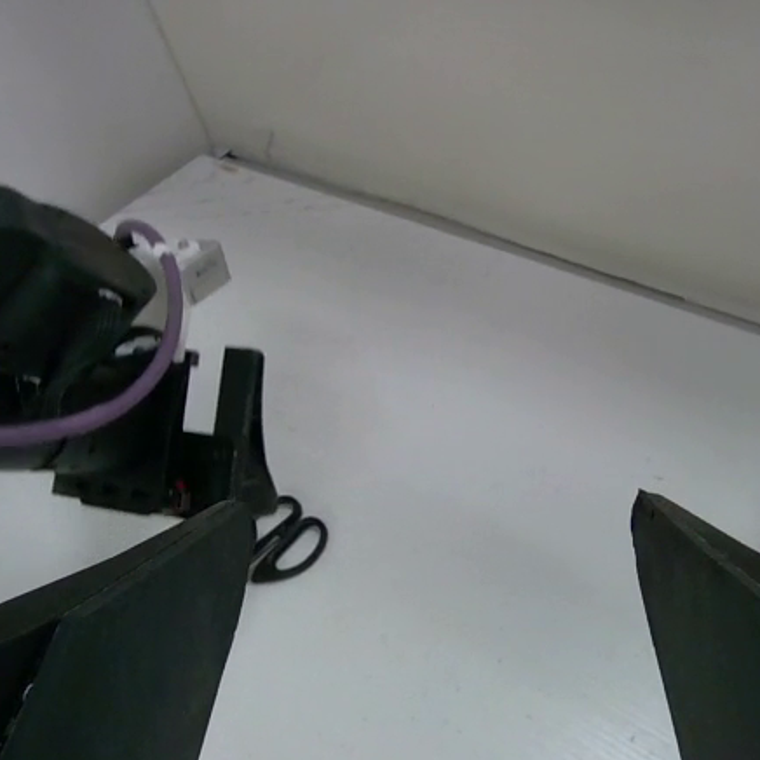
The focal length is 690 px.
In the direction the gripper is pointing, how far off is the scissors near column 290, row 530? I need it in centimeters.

17.6

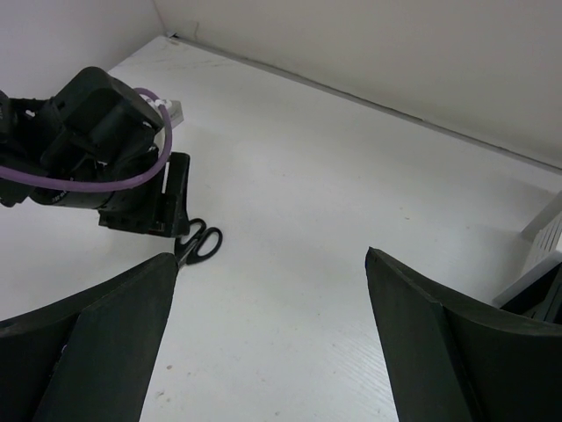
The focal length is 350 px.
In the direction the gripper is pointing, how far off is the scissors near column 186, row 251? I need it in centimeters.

17.6

